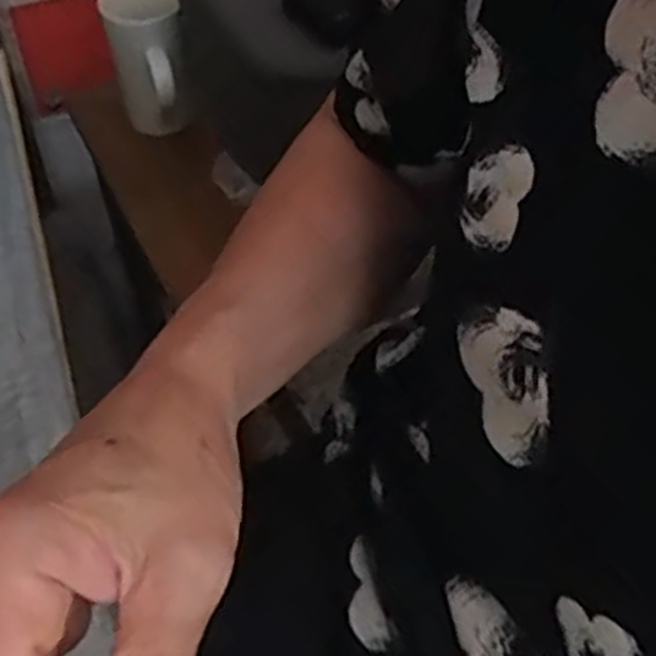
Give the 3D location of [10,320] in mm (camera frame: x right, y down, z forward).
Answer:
(-186, -5, 493)

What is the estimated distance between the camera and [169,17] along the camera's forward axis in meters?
0.79

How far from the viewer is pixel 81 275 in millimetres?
1151

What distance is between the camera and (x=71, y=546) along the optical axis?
226 mm

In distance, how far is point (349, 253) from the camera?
14.48 inches

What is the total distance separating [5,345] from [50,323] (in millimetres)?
28

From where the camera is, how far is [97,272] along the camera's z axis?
1174mm

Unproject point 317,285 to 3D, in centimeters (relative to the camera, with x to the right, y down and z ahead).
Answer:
(-0.5, -1.8, 35.7)

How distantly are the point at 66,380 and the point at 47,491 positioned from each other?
247 mm

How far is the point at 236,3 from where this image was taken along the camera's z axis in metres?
0.89

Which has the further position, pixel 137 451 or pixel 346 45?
pixel 346 45

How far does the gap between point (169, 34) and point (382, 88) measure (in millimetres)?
521

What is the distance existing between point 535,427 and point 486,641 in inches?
4.07

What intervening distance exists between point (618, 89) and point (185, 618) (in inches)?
7.25

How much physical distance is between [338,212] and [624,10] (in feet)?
0.50

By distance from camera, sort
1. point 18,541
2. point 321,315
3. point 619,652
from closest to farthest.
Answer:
point 18,541 < point 619,652 < point 321,315

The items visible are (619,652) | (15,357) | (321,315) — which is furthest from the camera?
(15,357)

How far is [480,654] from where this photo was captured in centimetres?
33.7

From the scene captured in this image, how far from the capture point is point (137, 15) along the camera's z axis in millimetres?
795

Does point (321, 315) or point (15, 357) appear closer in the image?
point (321, 315)

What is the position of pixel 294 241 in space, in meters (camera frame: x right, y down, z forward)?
(-0.014, -0.035, 0.347)

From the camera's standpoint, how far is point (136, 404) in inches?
10.26
